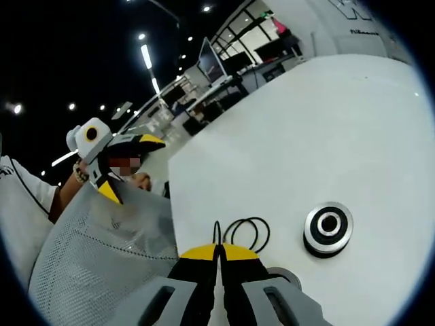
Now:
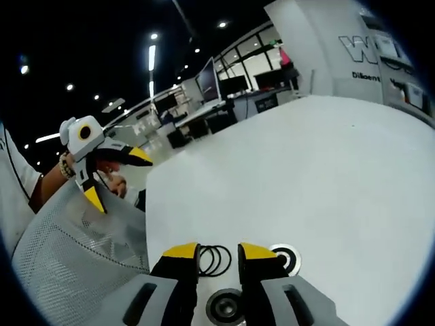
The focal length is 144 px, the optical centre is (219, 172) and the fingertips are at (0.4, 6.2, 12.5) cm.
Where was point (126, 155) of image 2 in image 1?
[137, 144]
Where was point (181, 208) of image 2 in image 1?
[207, 187]
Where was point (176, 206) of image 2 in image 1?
[201, 186]
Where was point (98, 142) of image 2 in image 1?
[107, 140]
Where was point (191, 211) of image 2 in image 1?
[218, 188]
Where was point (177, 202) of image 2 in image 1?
[201, 182]
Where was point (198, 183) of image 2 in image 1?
[220, 158]
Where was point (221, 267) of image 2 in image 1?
[260, 242]
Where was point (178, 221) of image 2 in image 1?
[206, 201]
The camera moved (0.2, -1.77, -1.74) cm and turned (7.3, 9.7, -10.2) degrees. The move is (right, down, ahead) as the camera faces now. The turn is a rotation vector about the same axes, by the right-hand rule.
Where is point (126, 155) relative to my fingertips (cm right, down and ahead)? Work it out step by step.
Match in image 1: (137, 144)
Lens distortion: too large to triangulate
Depth ≈ 20.7 cm
Right of the camera ≈ -15.8 cm
Down from the camera ≈ -2.8 cm
Offset = (right, down, depth) − fingertips = (-15.8, -2.8, 20.7) − (0.4, 6.2, 12.5) = (-16.2, -9.0, 8.2) cm
Would closing now pinch that exact spot? no
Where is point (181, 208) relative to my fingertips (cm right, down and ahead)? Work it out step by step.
Match in image 1: (207, 187)
Lens distortion: small
With the camera's turn undone = (207, 187) rotated by (-7.3, -9.7, 10.2) degrees = (177, 202)
Shift in y = 202 − 208 = -6 px, too small to triangulate
Depth ≈ 26.0 cm
Right of the camera ≈ -7.3 cm
Down from the camera ≈ 6.9 cm
Offset = (right, down, depth) − fingertips = (-7.3, 6.9, 26.0) − (0.4, 6.2, 12.5) = (-7.7, 0.7, 13.5) cm
Would closing now pinch that exact spot? no
